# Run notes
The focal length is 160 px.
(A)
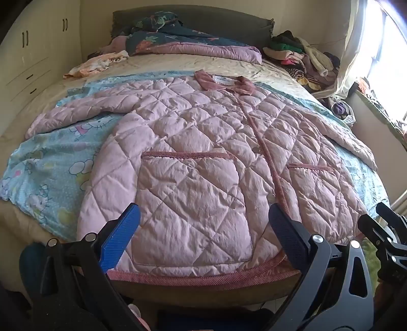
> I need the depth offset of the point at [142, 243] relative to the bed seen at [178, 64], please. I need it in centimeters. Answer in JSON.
{"estimate_cm": -64.2}
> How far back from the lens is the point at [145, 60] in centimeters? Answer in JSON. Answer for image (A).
{"estimate_cm": 86.0}
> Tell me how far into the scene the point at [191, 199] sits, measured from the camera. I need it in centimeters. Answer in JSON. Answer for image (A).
{"estimate_cm": 19.4}
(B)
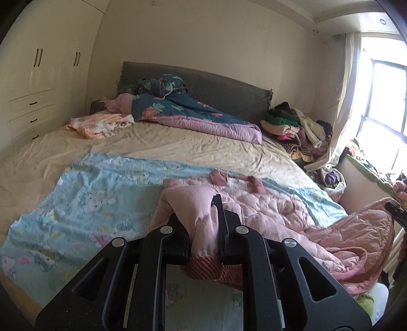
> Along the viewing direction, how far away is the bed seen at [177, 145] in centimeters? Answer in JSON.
{"estimate_cm": 93.7}
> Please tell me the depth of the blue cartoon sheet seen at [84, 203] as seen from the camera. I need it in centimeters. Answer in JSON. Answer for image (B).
{"estimate_cm": 35.7}
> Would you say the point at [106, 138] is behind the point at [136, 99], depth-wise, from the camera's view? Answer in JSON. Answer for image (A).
{"estimate": false}
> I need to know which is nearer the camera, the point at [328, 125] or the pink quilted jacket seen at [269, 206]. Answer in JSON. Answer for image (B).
{"estimate": "pink quilted jacket seen at [269, 206]"}
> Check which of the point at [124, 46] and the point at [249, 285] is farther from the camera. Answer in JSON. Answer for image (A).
{"estimate": "point at [124, 46]"}
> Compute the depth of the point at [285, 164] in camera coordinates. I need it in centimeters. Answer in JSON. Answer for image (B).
{"estimate_cm": 107.0}
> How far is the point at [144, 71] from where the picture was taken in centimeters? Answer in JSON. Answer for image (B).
{"estimate_cm": 173.1}
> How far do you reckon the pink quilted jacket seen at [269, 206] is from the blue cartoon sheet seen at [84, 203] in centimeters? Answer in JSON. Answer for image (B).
{"estimate_cm": 57.3}
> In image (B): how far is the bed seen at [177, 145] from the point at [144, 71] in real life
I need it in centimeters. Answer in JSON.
{"estimate_cm": 149.4}
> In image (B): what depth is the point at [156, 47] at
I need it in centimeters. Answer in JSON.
{"estimate_cm": 175.9}
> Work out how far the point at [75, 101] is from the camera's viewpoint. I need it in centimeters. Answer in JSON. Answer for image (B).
{"estimate_cm": 172.9}
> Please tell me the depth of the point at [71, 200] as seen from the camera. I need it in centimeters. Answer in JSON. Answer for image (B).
{"estimate_cm": 34.1}
